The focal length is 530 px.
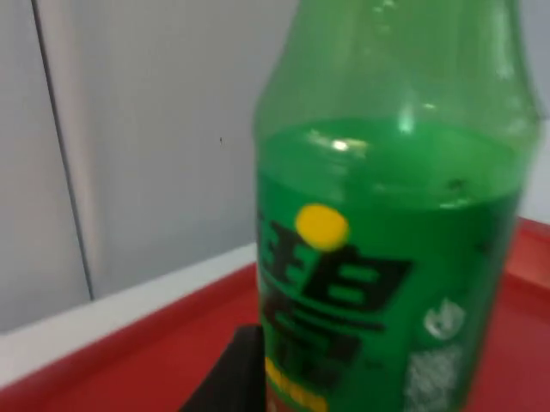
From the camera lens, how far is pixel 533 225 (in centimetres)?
37.1

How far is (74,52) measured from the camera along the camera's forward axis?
30.4 cm

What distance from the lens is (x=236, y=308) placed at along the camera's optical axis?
1.053ft

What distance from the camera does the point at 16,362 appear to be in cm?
27.9

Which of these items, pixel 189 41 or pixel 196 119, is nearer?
pixel 189 41

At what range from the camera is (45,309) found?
1.158ft

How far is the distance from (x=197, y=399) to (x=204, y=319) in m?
0.23

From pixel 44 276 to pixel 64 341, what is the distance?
0.07m

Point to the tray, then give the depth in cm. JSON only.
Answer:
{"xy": [137, 360], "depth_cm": 27.8}

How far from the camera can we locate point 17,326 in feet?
1.11

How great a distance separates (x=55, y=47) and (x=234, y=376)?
0.27 m

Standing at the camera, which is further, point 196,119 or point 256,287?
point 196,119

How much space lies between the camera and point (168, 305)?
0.31 meters

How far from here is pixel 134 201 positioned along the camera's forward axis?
0.36m

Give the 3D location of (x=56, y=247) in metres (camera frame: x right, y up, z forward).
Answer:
(-0.143, -0.021, 0.343)

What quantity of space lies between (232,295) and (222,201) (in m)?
0.10

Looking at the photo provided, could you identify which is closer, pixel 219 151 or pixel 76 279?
pixel 76 279

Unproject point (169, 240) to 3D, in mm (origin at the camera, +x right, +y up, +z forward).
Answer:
(-82, -19, 396)
